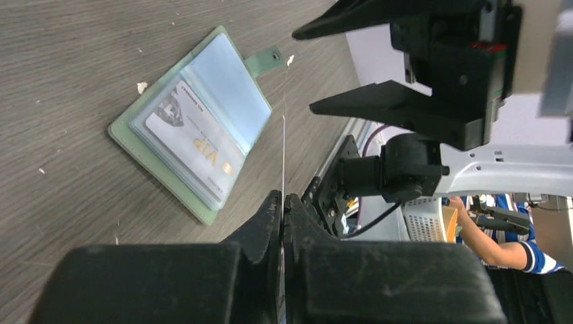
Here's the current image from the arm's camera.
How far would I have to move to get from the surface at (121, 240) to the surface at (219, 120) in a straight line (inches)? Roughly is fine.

5 in

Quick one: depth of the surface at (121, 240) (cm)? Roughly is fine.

18 cm

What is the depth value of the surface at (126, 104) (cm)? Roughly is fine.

19 cm

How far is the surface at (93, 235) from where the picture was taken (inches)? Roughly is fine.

7 in

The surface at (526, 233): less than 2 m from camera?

yes

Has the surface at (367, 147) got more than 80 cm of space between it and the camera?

no

